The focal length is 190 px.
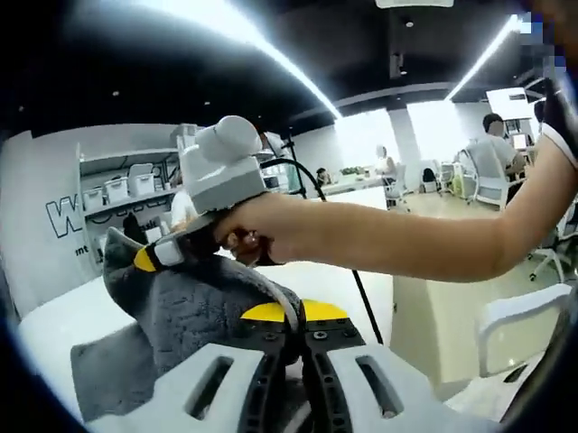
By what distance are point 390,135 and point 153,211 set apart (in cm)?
588.3

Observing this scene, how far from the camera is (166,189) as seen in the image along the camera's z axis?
6.759ft

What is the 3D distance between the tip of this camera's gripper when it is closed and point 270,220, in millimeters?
66

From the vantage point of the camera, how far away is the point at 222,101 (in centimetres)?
288.6

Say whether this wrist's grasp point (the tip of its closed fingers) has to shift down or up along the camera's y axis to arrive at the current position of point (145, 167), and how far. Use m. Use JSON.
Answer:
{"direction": "up", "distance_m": 0.653}

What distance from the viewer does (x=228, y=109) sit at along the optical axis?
323.4 centimetres

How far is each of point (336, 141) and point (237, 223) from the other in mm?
5762

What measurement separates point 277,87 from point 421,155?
418.2 cm

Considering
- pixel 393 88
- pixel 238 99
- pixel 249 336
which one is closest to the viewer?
pixel 249 336

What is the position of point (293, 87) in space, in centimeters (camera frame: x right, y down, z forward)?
(2.7, -262.0, 324.5)

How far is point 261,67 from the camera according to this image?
2358mm

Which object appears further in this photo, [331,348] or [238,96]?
[238,96]

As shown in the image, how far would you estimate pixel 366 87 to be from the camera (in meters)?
3.72

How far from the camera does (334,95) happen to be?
3.91m

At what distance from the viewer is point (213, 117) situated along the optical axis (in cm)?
325.9

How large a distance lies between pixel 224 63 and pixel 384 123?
14.923 ft

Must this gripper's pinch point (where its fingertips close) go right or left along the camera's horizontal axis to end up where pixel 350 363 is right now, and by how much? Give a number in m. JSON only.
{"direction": "right", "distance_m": 0.023}

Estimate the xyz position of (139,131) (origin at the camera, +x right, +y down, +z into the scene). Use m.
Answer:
(-2.428, -1.354, 2.085)

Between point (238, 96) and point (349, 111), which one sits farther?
point (349, 111)

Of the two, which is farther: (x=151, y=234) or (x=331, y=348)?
(x=151, y=234)

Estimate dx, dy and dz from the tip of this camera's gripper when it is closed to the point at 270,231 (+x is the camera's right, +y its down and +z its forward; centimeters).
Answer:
(-1.7, -3.7, 4.7)

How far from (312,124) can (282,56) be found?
367.3 centimetres

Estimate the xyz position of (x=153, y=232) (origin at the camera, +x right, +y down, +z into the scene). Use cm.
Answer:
(-181.1, 20.6, 202.6)

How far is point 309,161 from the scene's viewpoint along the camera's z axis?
5.67 meters

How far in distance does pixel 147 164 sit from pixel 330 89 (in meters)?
3.94

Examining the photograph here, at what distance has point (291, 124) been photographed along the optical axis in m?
5.10

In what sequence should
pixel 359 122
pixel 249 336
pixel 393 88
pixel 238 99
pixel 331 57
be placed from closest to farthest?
pixel 249 336
pixel 331 57
pixel 238 99
pixel 393 88
pixel 359 122
